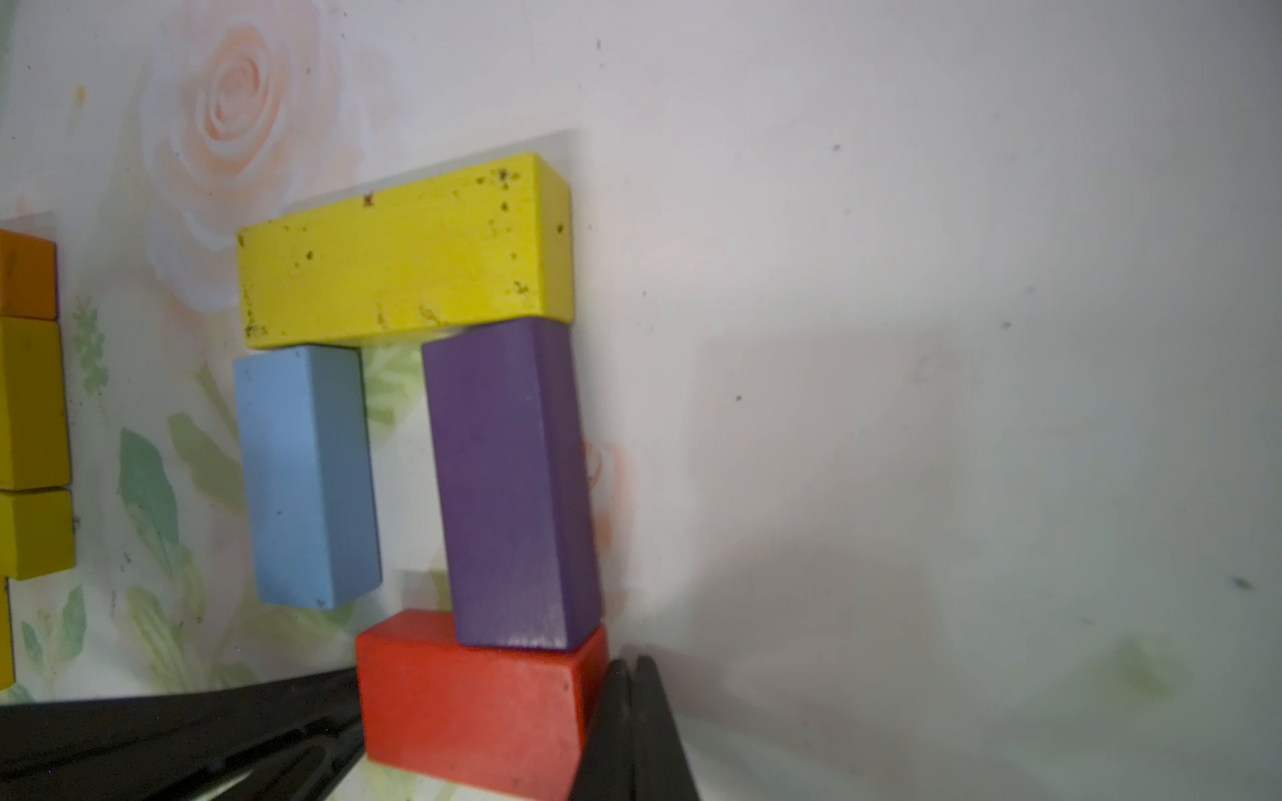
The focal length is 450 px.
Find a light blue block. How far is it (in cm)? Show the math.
Pixel: (300, 398)
Edge pixels: (245, 484), (370, 471)
Apparent size = sqrt((370 - 245)^2 + (484 - 471)^2) = 126 px
Actual size: about 3.3 cm
Depth = focal length * actual size / apparent size = 450 * 3.3 / 126 = 11.8 cm
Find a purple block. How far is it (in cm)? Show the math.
Pixel: (501, 371)
Edge pixels: (440, 496), (586, 479)
Apparent size = sqrt((586 - 440)^2 + (496 - 479)^2) = 147 px
Actual size: about 3.1 cm
Depth = focal length * actual size / apparent size = 450 * 3.1 / 147 = 9.5 cm
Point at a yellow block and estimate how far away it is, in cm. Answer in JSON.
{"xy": [402, 262], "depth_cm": 9.7}
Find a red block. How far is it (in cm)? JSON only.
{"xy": [474, 715], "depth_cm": 9.5}
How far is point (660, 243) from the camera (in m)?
0.092
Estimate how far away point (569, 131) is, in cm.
9.7
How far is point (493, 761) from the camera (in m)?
0.094
